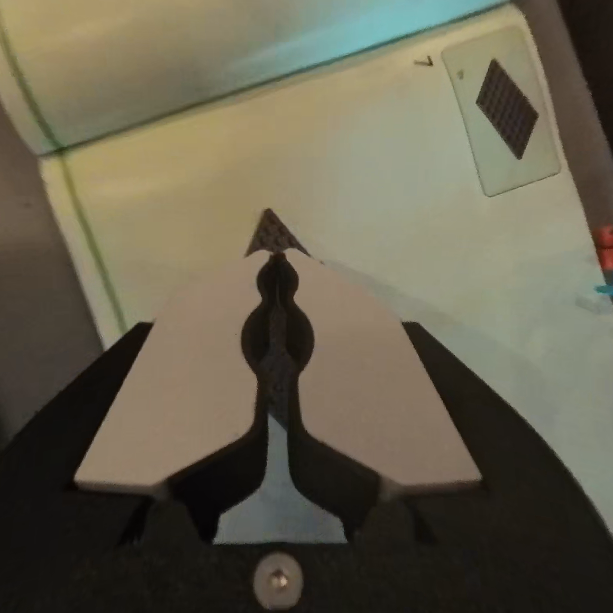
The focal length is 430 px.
Find the depth of pixel x=443, y=80.
A. 6 inches
B. 4 inches
C. 3 inches
D. 2 inches
=> A
Give me the range from the camera to pixel x=89, y=111.
A. 2 inches
B. 3 inches
C. 5 inches
=> C
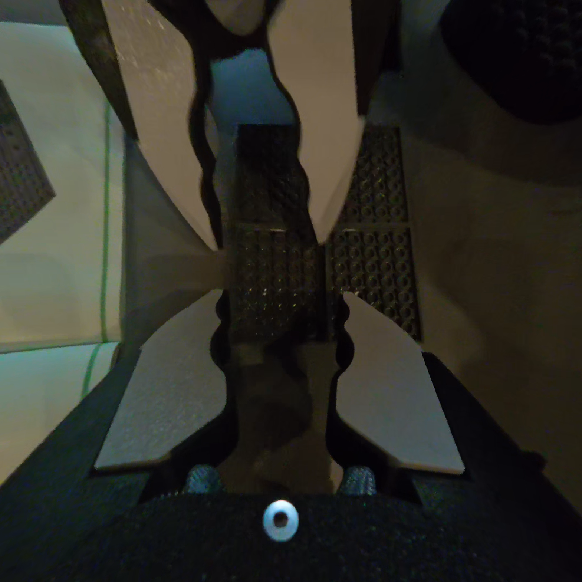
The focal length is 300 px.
Find the depth of the dark studded Lego plate at pixel x=276, y=286.
A. 13 inches
B. 6 inches
=> B
Give me the range from the camera to pixel x=347, y=304.
A. 5 inches
B. 9 inches
=> A
